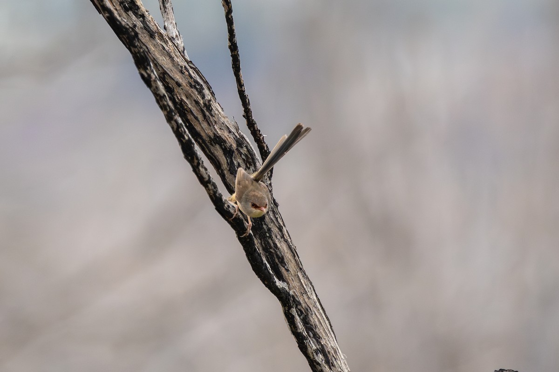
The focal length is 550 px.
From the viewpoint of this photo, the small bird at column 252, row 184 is 40.7 centimeters away.
